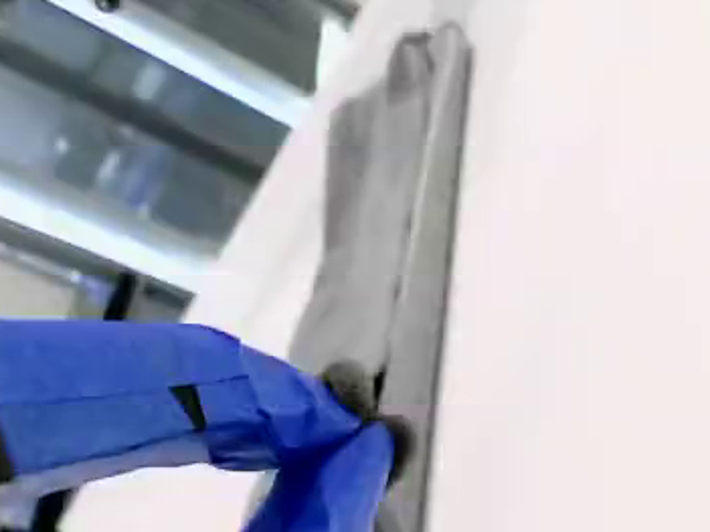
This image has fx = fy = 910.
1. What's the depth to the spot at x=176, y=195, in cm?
233.1
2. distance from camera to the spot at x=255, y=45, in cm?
229.7
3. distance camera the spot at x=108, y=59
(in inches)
89.3
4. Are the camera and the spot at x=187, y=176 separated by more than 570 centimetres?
no
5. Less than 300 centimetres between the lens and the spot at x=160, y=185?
yes
